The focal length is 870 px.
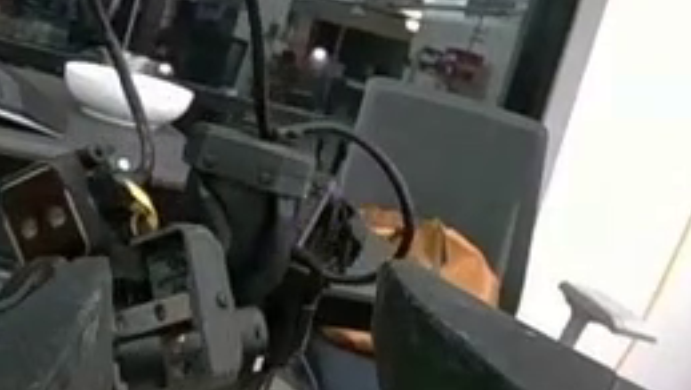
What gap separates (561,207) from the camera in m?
2.817

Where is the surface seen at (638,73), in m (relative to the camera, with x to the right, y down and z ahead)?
(0.838, -0.365, 2.775)

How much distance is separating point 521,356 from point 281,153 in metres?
0.325

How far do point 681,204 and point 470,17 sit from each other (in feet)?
2.956

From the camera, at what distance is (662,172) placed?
9.186ft

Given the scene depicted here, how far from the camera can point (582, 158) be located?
2802mm

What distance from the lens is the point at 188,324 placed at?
12.02 inches

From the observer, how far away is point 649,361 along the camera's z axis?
287.3 centimetres

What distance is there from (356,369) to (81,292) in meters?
1.632

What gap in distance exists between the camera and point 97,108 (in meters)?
0.975

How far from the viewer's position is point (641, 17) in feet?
9.051

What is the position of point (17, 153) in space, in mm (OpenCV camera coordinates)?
(-310, -38, 776)

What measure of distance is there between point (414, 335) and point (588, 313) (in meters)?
1.940

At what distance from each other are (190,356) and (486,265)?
68.89 inches

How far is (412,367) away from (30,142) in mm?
775

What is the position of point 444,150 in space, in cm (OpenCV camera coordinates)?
(20.8, -10.2, 204.3)

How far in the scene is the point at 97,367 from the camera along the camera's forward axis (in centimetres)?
8.3

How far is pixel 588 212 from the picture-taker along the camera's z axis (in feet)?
9.249
